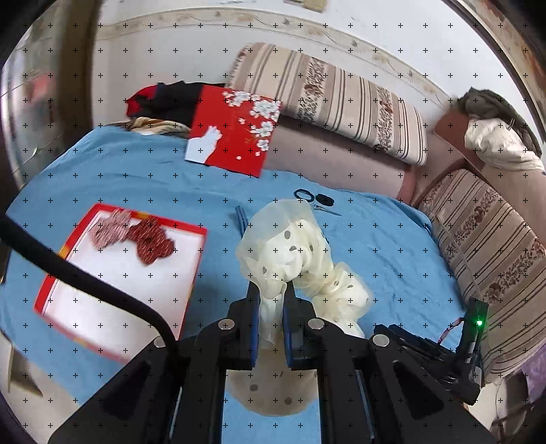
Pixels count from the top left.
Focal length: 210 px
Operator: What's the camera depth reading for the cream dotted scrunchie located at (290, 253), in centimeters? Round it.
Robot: 11cm.
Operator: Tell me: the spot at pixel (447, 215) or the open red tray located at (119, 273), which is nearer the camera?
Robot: The open red tray located at (119, 273).
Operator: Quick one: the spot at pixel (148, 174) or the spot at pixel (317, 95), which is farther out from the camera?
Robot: The spot at pixel (317, 95).
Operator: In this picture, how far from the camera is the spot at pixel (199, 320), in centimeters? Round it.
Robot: 27cm.
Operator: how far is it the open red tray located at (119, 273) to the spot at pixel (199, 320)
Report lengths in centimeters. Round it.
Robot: 15cm.
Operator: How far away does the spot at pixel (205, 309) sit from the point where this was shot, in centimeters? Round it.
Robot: 29cm.
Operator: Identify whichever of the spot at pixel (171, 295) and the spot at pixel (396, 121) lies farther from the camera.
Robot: The spot at pixel (396, 121).
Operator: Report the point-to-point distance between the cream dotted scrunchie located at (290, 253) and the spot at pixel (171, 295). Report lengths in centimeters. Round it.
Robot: 25cm.
